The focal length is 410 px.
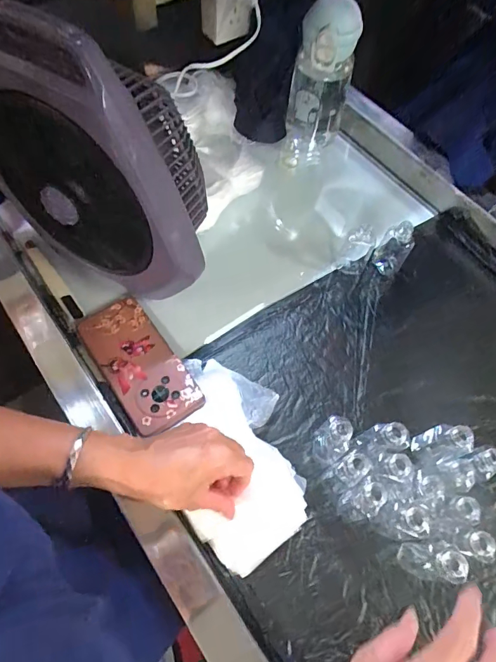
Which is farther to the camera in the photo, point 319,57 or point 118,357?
point 319,57

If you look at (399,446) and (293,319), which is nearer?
(399,446)

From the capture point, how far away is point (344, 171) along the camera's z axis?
2.369ft

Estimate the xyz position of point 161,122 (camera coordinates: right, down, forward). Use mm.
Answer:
(-77, -185, 368)

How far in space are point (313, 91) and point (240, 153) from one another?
136mm

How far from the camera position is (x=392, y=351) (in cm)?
51.1

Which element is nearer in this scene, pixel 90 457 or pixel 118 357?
pixel 90 457

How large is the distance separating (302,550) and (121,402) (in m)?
0.233

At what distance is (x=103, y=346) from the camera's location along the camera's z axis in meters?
0.469

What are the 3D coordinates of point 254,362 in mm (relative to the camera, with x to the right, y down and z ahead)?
(8, 37, 485)

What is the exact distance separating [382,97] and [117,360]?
20.33 inches

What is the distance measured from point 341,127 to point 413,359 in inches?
14.80

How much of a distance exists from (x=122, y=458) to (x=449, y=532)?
28.6 centimetres

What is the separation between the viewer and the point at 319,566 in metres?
0.395

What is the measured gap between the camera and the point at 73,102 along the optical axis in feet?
1.026

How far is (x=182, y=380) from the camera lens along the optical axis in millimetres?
448

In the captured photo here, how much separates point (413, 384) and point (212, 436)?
0.866 ft

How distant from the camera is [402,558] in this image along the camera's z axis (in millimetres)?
396

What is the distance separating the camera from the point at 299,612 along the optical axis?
14.78 inches

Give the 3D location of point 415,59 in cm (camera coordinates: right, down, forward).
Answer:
(22.4, -36.3, 56.1)

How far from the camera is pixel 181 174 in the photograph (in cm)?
40.0

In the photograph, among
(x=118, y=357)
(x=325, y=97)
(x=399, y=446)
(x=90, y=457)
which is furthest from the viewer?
(x=325, y=97)

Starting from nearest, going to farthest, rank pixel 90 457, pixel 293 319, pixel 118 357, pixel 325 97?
pixel 90 457 → pixel 118 357 → pixel 293 319 → pixel 325 97
